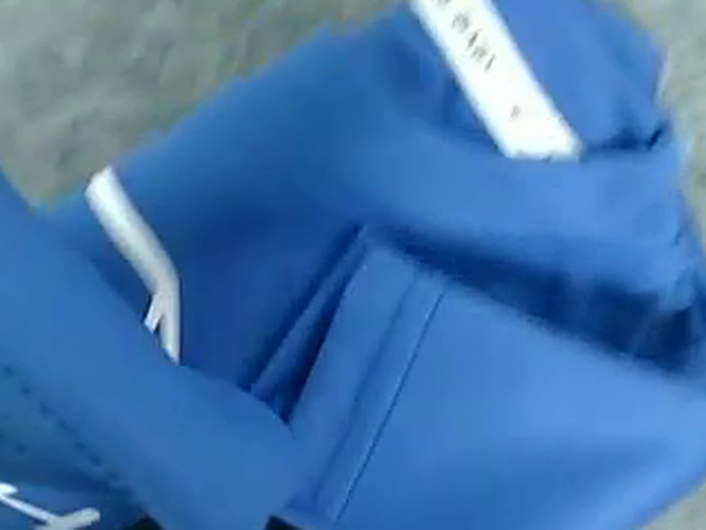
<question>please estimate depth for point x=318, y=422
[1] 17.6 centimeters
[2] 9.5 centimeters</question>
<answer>1</answer>
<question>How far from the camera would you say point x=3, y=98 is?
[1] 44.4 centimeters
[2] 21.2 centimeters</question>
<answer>2</answer>
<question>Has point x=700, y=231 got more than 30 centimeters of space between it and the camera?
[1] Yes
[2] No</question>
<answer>2</answer>
